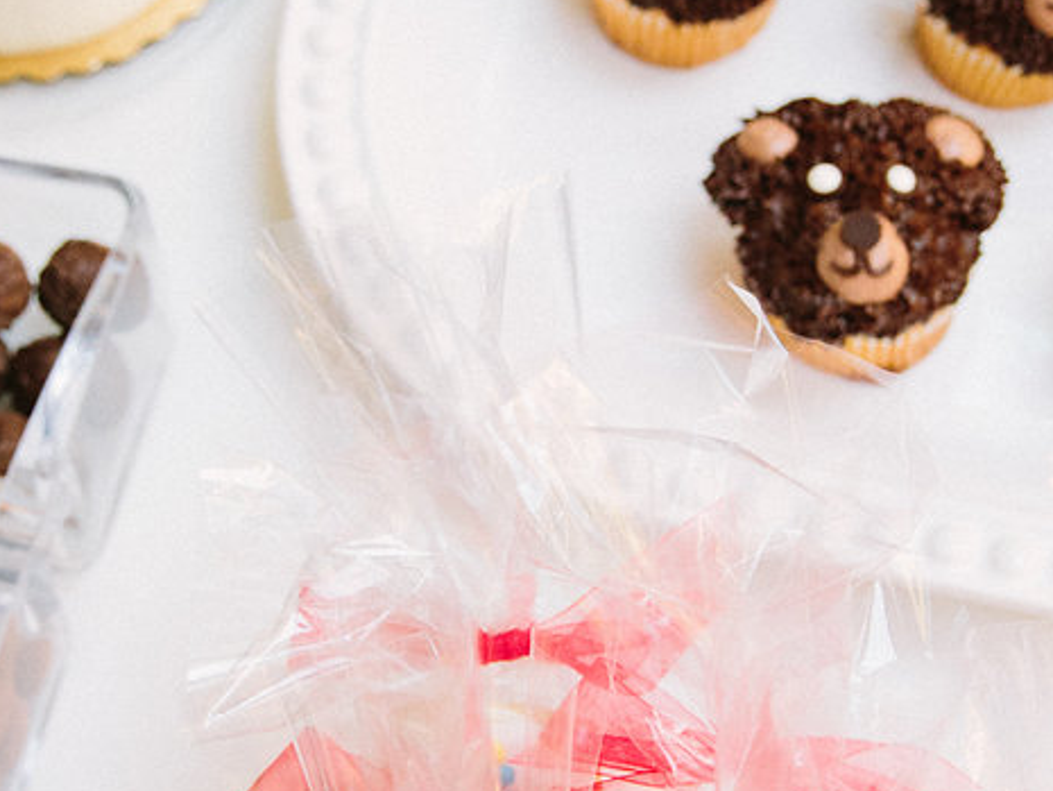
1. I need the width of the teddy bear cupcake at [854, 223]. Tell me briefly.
Around 6.9 cm, I'd say.
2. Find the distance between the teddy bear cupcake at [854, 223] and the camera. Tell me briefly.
Its depth is about 90.2 cm.
